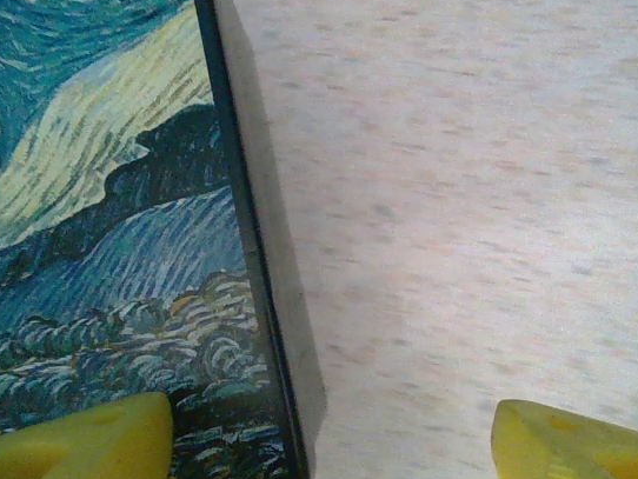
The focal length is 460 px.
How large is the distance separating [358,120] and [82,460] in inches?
6.15

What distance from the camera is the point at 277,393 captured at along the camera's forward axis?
88mm

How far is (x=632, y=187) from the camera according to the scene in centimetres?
17.5

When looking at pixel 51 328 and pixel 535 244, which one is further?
pixel 535 244

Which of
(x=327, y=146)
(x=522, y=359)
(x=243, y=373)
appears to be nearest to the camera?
(x=243, y=373)

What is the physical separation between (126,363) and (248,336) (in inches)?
1.00

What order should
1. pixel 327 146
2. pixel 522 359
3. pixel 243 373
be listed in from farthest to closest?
1. pixel 327 146
2. pixel 522 359
3. pixel 243 373

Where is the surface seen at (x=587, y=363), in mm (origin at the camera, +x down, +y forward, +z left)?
(46, 165, -99)

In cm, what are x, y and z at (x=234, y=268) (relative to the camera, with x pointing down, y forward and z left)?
(0.6, 9.2, 1.7)

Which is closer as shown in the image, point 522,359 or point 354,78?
point 522,359

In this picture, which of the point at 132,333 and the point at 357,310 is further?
the point at 357,310

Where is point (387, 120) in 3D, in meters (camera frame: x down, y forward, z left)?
(-0.048, 0.188, -0.028)

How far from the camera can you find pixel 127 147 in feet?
0.320

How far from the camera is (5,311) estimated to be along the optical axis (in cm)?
9.6

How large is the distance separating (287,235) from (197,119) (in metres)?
0.090

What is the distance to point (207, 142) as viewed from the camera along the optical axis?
0.316 feet

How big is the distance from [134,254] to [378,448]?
120mm

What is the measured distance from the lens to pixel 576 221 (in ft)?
0.572

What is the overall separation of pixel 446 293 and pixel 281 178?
0.080 metres

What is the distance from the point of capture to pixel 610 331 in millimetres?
166

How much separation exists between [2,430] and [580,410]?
0.579 feet

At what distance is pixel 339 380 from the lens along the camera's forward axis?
0.564ft

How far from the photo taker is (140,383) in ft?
0.297
